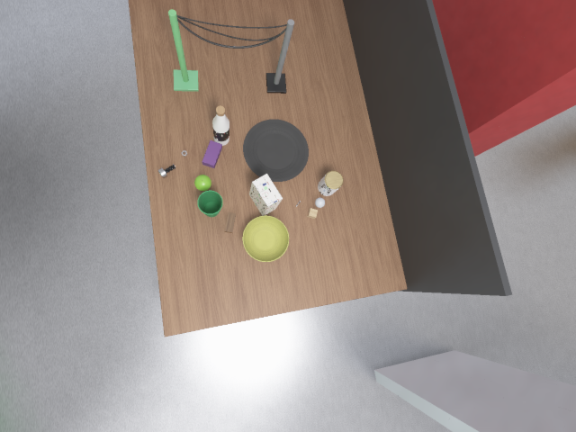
### Compute the norm of the vector from point (x=265, y=165) to the cup at (x=210, y=203).
~0.9 feet

### Could you estimate how far the block at (x=211, y=154) is from the camera?
~4.3 feet

### What's the camera's distance to the bowl at (x=265, y=238)?
~4.3 feet

### Report the depth value at point (x=265, y=165).
~4.5 feet

### Depth to the cup at (x=210, y=203), please.
~4.2 feet

